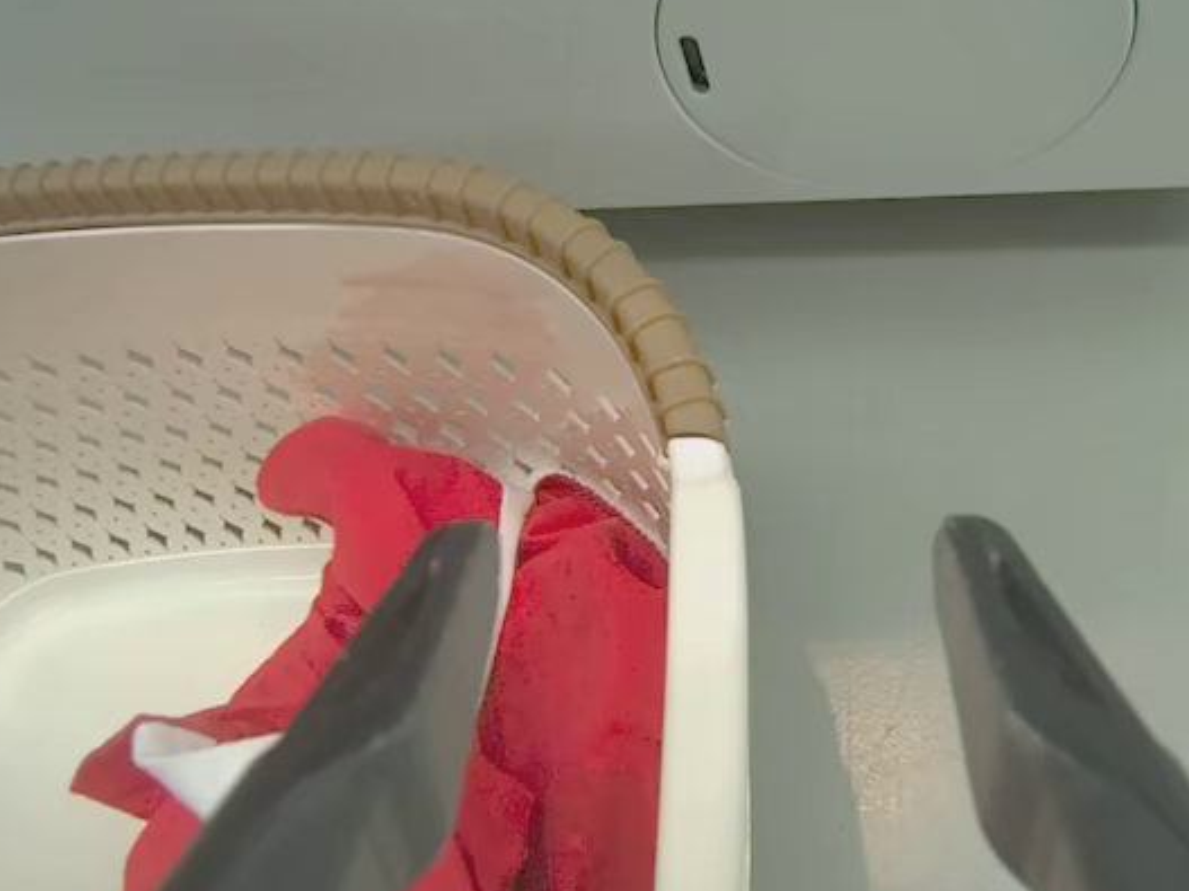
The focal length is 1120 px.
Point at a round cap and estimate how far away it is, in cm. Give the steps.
Location: (892, 16)
Opposite edges: (652, 28), (1139, 14)
Size in pixels = √((1139 - 652)² + (28 - 14)²) = 487 px
Physical size ≈ 10.9 cm
Depth = focal length · physical size / size in pixels = 1120 · 10.9 / 487 = 25.1 cm
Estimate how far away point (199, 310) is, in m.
0.235
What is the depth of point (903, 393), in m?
0.343
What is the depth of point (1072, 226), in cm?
35.5
